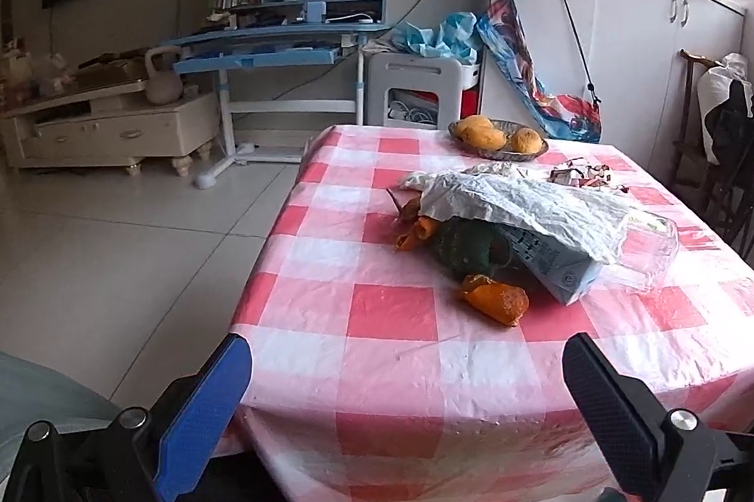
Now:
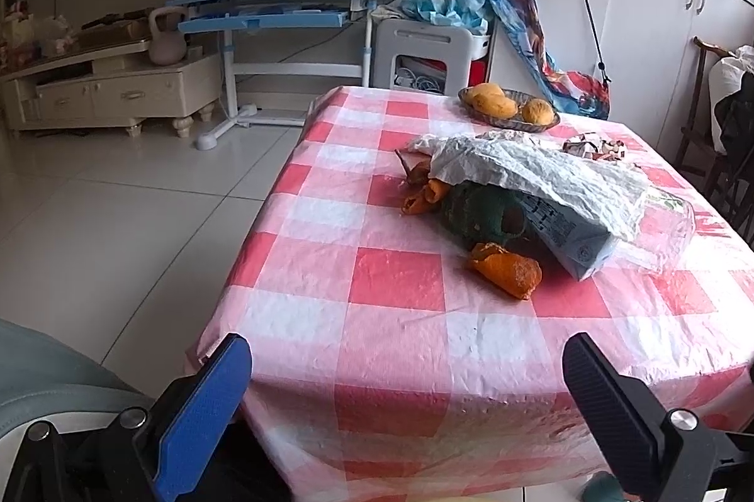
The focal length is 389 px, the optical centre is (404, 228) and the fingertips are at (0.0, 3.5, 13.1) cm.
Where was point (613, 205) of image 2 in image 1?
[595, 230]
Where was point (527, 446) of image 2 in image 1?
[524, 463]
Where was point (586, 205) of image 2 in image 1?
[568, 233]
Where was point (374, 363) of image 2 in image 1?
[371, 392]
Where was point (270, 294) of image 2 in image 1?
[273, 331]
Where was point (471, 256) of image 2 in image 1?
[461, 287]
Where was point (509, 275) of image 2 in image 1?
[497, 304]
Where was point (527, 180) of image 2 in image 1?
[511, 213]
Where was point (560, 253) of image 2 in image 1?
[546, 280]
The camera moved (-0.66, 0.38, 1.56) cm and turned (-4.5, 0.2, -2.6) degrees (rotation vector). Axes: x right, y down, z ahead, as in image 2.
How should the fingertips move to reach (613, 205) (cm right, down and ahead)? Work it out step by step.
Same point in image 1: (595, 230)
Lens distortion: too large to triangulate
Depth ≈ 22.5 cm
Right of the camera ≈ 13.6 cm
Down from the camera ≈ -1.5 cm
Offset = (right, down, depth) - fingertips = (13.6, -1.5, 22.5) - (0.0, 3.5, 13.1) = (13.6, -5.0, 9.4) cm
Between the fingers? no
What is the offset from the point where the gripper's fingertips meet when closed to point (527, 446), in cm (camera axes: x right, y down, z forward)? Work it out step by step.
Same point in image 1: (524, 463)
Lens distortion: large, but it has little effect on this depth
Without the rotation = (524, 463) rotated by (4.5, -0.2, 2.6) degrees = (508, 428)
Shift in x = 508 - 527 = -19 px
Pixels from centre = 508 - 404 = 104 px
Depth = (focal length × move right - pixels from centre × move ahead) / shift = (389 × (-0.66) - 104 × 1.56) / (-19) = (-256.74 - 162.24) / (-19) = -418.98 / (-19) = 22.1 cm
Right of the camera ≈ 8.2 cm
Down from the camera ≈ 14.6 cm
Offset = (right, down, depth) - fingertips = (8.2, 14.6, 22.1) - (0.0, 3.5, 13.1) = (8.2, 11.1, 9.0) cm
Between the fingers? no
